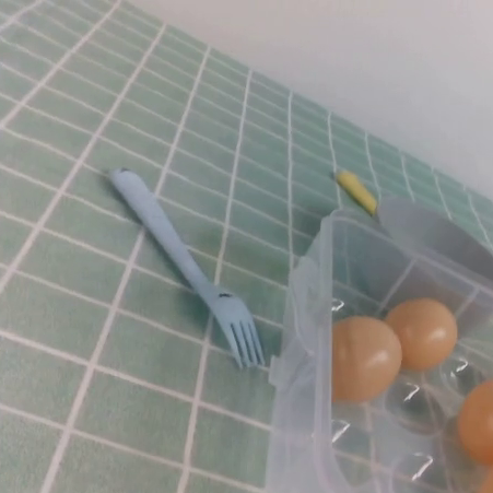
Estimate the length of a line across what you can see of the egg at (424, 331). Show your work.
Actual span ≈ 4.2 cm
Edge pixels: (412, 299), (437, 364)
Span in pixels = √((437 − 412)² + (364 − 299)²) = 70 px
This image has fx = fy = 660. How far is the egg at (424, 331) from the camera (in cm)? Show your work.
Depth = focal length × actual span ÷ span in pixels = 660 × 4.2 ÷ 70 = 39.6 cm
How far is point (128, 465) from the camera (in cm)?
26.2
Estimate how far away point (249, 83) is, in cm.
70.6
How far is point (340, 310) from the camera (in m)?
0.412
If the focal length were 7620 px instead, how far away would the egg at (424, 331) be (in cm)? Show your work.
Depth = focal length × actual span ÷ span in pixels = 7620 × 4.2 ÷ 70 = 457.2 cm
